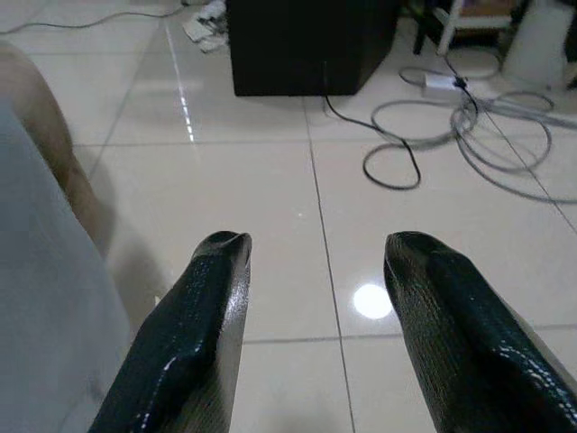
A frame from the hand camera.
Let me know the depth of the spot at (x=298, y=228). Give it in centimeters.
78.3 centimeters.

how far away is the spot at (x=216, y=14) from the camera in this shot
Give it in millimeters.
1297 millimeters.

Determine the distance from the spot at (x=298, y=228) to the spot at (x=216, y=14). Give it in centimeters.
93.7 centimeters.

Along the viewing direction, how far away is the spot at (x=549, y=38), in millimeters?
1023 millimeters.

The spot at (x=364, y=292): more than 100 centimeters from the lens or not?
No.

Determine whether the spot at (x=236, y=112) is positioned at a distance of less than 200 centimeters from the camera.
Yes.

